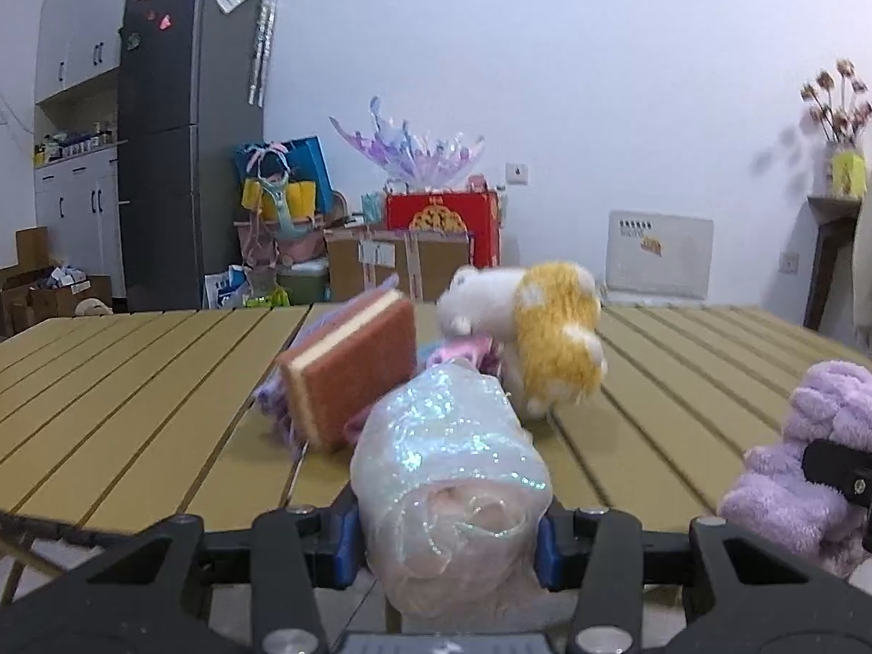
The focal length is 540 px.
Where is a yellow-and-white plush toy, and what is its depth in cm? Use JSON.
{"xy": [539, 334], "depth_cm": 35.5}
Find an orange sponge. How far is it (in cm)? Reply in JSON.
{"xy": [354, 368], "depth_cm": 33.4}
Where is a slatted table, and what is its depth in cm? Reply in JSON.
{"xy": [57, 378], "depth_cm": 46.8}
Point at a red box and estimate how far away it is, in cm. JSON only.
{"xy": [442, 219], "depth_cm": 184.7}
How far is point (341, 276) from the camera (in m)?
1.830
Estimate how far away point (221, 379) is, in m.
0.476
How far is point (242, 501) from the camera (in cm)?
28.8
